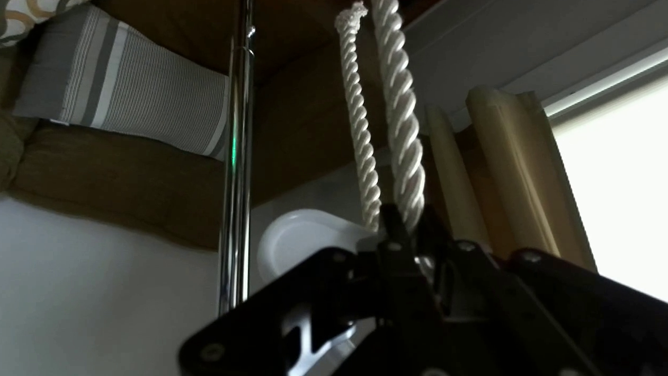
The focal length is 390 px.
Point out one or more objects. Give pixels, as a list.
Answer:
- rope [401,103]

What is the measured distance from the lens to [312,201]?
1734 mm

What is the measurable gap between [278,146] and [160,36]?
18.60 inches

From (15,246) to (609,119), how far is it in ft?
5.446

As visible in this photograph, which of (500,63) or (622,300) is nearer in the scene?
(622,300)

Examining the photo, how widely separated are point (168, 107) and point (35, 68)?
0.320 metres

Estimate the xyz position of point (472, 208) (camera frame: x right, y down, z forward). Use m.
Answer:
(0.360, 0.052, 1.007)

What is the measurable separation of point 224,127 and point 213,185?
20.7 cm

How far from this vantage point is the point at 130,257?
1.287 m

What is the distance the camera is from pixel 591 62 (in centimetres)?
109.7

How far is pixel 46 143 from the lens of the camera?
106.9 cm

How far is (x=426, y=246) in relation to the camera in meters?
0.148

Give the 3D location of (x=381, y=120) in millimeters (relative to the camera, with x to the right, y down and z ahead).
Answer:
(153, -217, 1250)

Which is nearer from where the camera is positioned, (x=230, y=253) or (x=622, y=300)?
(x=622, y=300)

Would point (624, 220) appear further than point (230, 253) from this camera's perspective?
Yes

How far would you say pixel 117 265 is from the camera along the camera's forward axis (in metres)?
1.257

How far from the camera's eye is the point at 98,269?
121.9 cm

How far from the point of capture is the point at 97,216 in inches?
46.38
